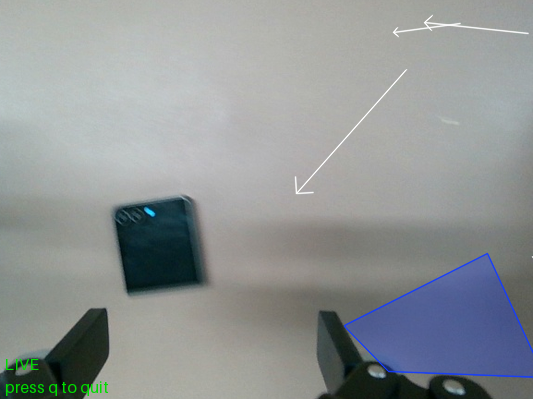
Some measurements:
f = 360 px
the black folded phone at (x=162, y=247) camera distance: 33.5 cm
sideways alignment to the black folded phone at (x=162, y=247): Left 6.0 cm
